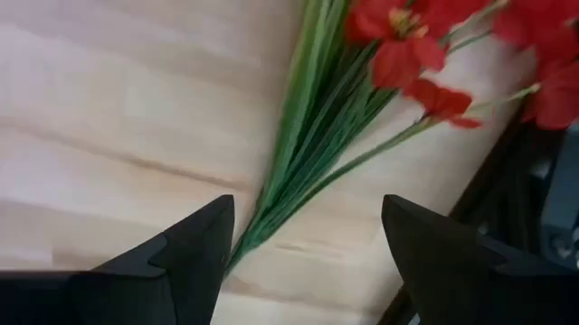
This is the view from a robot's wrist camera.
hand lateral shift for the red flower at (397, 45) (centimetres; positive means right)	+3
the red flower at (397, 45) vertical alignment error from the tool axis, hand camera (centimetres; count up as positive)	+6
